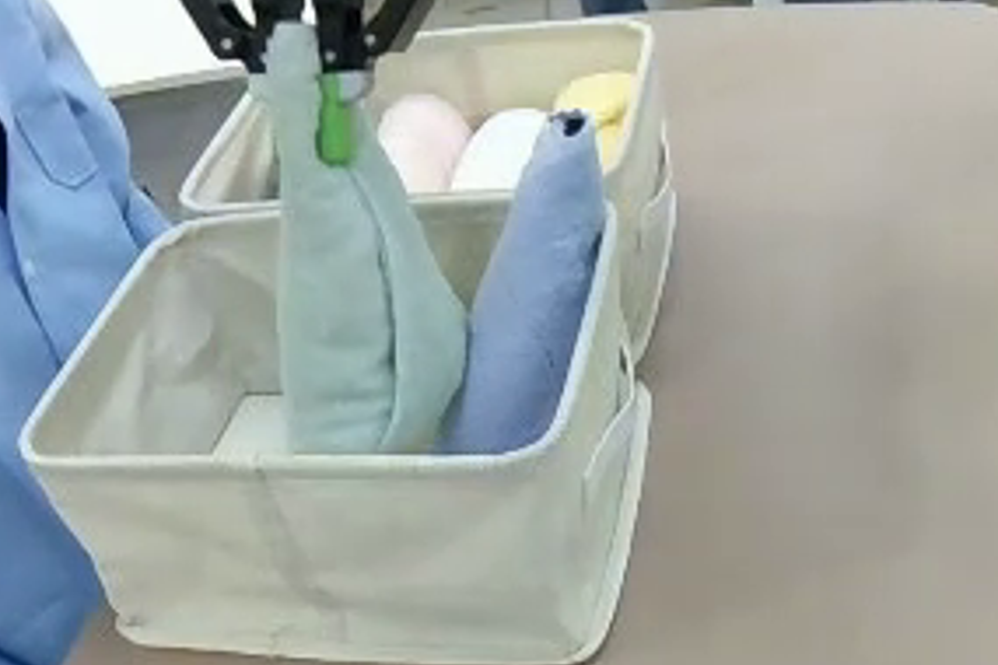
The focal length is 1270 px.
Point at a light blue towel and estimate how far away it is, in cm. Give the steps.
Location: (530, 299)
Opposite edges: (485, 275), (586, 303)
Apparent span = sqrt((586 - 485)^2 + (303 - 275)^2) = 105 px
Physical span: about 5.4 cm
Distance = focal length * physical span / apparent span = 1270 * 5.4 / 105 = 65.3 cm
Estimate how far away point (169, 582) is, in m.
0.654
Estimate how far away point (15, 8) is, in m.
0.817
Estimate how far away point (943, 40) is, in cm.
100.9
